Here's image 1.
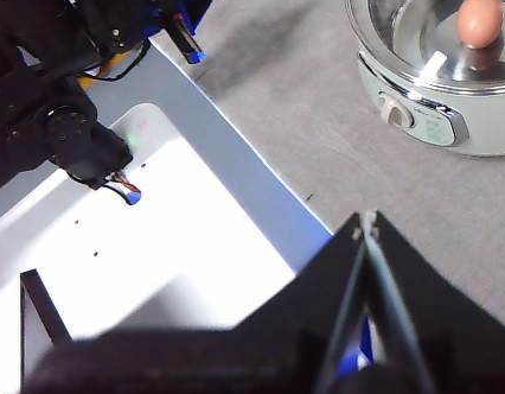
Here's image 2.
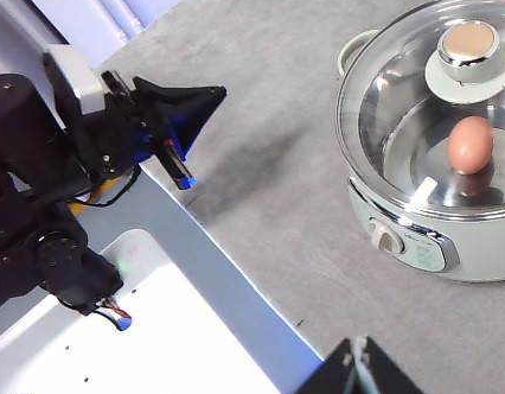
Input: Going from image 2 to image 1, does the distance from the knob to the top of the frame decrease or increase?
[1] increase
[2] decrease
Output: 2
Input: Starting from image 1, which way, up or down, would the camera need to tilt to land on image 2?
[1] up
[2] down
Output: 1
